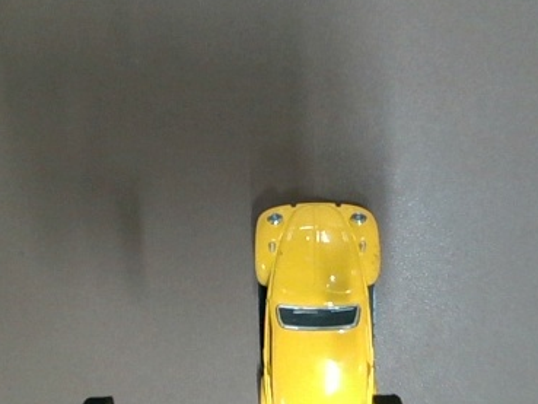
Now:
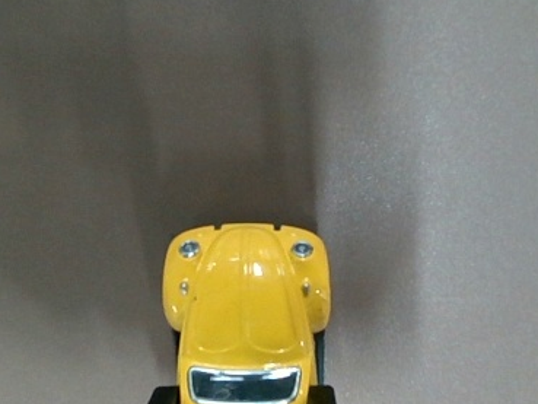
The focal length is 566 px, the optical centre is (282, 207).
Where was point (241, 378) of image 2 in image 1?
moved
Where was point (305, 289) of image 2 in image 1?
moved
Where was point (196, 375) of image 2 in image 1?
moved
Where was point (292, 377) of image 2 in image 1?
moved
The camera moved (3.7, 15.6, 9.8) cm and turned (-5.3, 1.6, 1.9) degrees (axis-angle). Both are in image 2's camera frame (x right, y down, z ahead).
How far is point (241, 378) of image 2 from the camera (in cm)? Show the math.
Same point in image 1: it moved, so can't triangulate
Depth ≈ 13.1 cm
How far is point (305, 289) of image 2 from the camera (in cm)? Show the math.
Same point in image 1: it moved, so can't triangulate
Depth ≈ 14.8 cm
